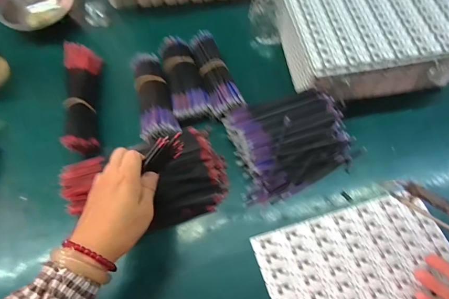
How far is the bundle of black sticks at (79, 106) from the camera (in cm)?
47.8
